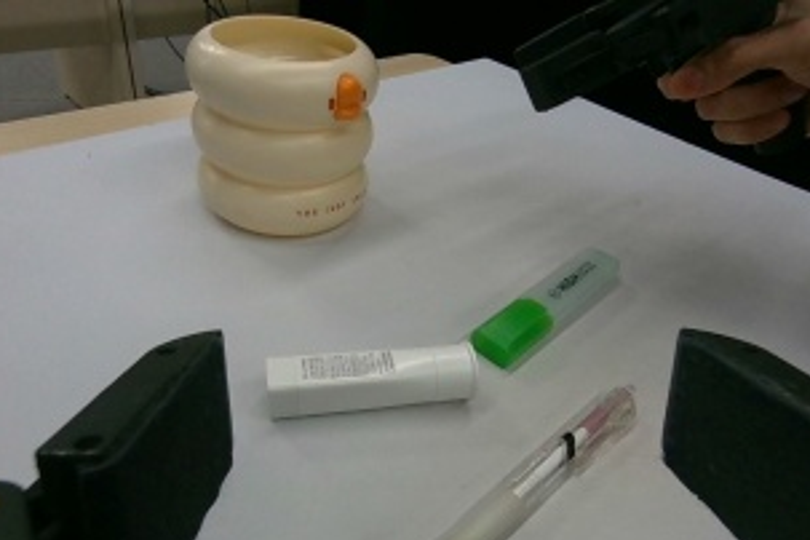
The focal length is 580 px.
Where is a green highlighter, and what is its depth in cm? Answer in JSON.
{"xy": [568, 292], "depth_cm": 31.6}
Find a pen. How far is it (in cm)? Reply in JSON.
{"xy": [602, 421], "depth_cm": 26.1}
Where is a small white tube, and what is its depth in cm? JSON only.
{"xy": [338, 380], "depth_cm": 23.6}
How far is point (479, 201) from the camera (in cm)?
40.7
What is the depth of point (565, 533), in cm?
21.9
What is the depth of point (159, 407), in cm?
7.2
